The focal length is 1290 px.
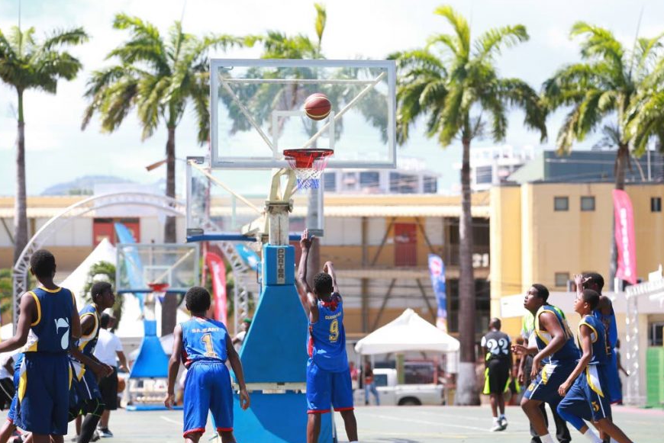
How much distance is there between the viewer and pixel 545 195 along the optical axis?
53.2m

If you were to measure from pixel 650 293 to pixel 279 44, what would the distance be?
13569 millimetres

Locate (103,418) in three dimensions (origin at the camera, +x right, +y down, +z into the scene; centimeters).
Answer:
(-350, 303, 1980)

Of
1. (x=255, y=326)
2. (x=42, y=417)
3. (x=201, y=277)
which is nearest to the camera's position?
(x=42, y=417)

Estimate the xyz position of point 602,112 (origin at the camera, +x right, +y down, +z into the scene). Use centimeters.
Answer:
(898, -362, 4287)

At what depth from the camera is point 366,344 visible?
1529 inches

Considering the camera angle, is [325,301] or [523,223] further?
[523,223]

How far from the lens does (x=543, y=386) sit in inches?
525

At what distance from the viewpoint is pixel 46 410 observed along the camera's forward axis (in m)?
9.92

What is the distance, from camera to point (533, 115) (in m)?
42.1

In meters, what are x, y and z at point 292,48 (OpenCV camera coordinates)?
(-1.20, -5.28, 39.38)

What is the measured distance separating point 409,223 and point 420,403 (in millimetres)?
22047

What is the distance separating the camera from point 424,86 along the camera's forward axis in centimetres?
4110

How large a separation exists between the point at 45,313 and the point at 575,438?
10.3m

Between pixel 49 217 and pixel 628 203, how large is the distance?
110 feet

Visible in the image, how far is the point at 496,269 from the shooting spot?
182ft

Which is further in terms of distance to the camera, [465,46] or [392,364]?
[392,364]

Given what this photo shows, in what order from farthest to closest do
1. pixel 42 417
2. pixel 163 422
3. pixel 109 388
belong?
pixel 163 422, pixel 109 388, pixel 42 417

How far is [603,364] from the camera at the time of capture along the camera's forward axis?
1308cm

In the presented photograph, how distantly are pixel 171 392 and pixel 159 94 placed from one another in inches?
1330

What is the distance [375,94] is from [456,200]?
47540 millimetres

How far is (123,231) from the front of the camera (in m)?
42.2

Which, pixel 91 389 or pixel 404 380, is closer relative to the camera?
pixel 91 389
